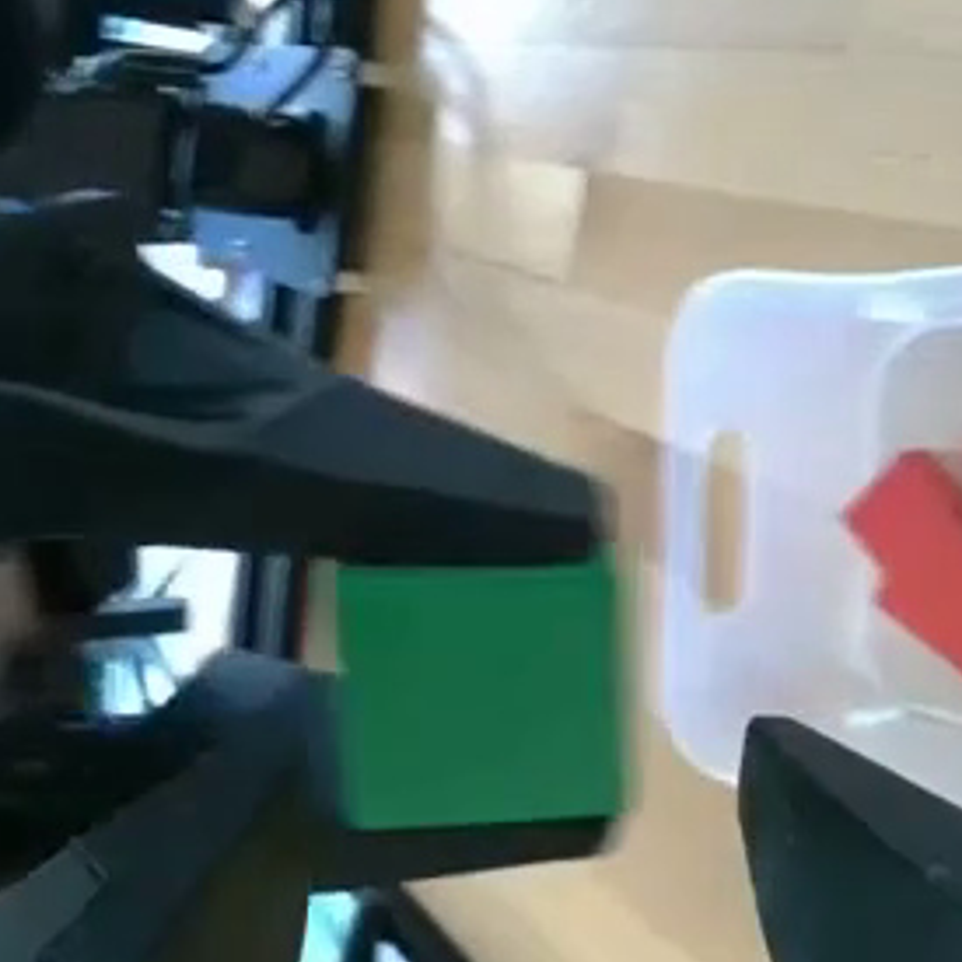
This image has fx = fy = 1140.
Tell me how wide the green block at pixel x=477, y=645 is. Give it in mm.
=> Looks like 30 mm.
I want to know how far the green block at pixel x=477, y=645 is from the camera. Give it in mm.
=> It's 121 mm away.
